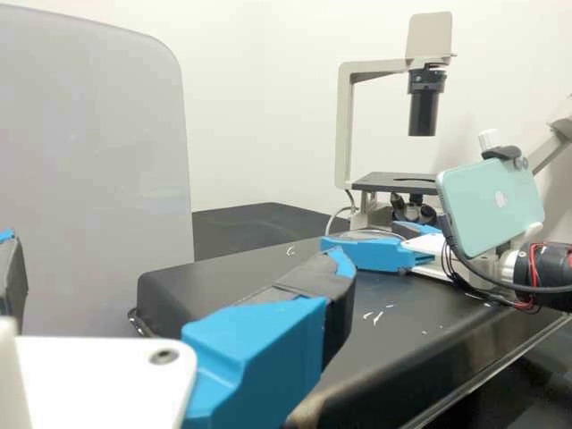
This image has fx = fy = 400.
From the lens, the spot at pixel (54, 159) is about 32.6cm away.
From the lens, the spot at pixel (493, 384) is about 34.6cm away.
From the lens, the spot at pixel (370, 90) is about 90.7cm away.
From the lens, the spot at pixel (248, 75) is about 109.1cm away.
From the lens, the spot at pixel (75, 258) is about 34.5cm away.
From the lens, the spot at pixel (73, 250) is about 34.3cm away.
